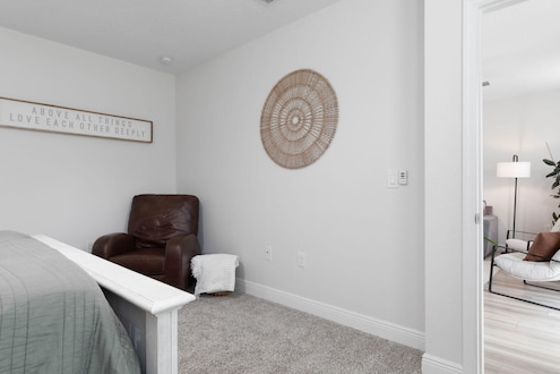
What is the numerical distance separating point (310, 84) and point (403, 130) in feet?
2.84

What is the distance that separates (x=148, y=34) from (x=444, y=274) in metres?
2.96

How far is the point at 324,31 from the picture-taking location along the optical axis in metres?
2.66

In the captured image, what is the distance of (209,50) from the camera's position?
333 centimetres

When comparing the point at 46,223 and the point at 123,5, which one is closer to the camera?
the point at 123,5

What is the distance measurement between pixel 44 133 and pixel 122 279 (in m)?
2.55

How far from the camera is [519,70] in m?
4.28

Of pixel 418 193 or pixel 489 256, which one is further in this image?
pixel 489 256

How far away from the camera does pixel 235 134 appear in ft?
11.0

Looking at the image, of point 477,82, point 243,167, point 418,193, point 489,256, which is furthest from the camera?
point 489,256

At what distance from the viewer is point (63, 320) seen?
90 centimetres

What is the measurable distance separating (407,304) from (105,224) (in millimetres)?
2928

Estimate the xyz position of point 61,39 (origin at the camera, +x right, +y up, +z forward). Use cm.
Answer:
(-204, 138, 291)

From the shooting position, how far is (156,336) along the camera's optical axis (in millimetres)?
979

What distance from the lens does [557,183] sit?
15.9ft

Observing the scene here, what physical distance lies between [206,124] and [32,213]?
190 centimetres

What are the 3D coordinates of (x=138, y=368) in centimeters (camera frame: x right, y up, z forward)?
(-44, -57, 101)

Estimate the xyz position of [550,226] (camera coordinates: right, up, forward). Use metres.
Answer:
(3.85, -0.56, 5.17)

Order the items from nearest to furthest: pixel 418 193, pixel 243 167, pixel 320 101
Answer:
pixel 418 193, pixel 320 101, pixel 243 167

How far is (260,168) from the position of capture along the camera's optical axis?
124 inches

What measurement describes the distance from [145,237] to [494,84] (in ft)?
16.2

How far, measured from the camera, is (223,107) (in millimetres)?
3465
